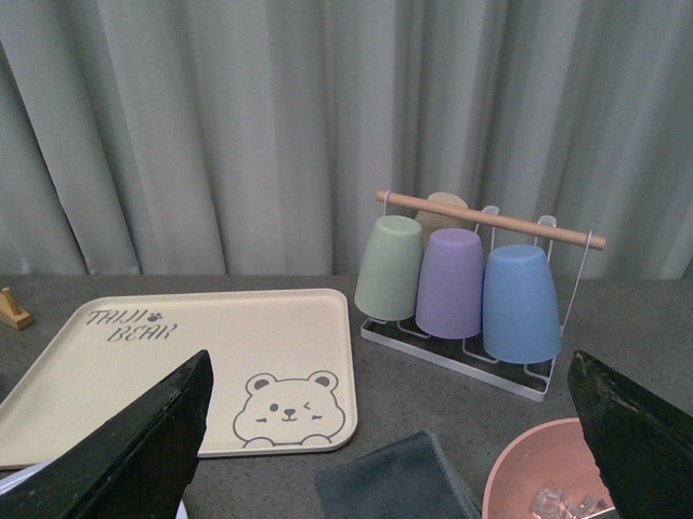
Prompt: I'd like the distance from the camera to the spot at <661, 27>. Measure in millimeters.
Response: 519 mm, roughly.

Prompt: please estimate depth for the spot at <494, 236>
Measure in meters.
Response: 0.495 m from the camera.

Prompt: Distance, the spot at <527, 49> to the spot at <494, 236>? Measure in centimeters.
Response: approx 26.6 cm

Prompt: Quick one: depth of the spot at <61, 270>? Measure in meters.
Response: Roughly 0.705 m.

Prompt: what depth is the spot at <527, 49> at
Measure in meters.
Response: Estimated at 0.558 m.

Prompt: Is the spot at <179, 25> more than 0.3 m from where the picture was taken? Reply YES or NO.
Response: YES

